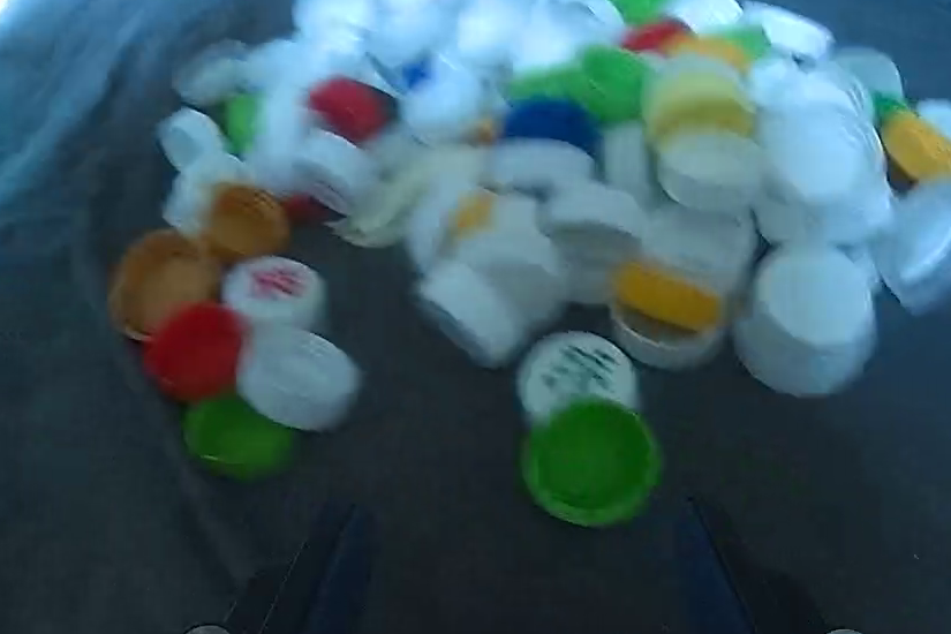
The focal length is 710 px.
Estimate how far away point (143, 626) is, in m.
0.16
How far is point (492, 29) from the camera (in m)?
0.25
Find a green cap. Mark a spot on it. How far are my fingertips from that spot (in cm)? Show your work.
Where the fingertips would meet: at (521, 517), depth ≈ 12.9 cm
Green cap: at (591, 460), depth ≈ 16.1 cm
Ahead = object depth - fingertip depth = 16.1 - 12.9 = 3.2 cm
Right of the fingertips ≈ 1.6 cm
Down from the fingertips ≈ -0.5 cm
Distance = √(ahead² + right² + down²) = √(3.2² + 1.6² + (-0.5)²) = 3.6 cm
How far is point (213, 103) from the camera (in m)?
0.30
